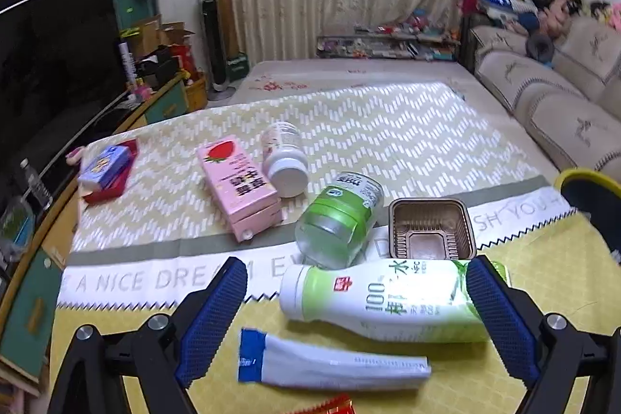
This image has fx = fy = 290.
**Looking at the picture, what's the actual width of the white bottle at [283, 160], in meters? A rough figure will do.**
0.04 m

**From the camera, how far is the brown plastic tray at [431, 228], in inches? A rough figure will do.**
10 in

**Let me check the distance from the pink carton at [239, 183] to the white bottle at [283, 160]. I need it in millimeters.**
48 mm

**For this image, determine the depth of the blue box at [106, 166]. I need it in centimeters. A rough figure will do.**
28 cm

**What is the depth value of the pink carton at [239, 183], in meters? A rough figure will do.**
0.25 m

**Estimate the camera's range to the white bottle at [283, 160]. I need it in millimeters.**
268 mm

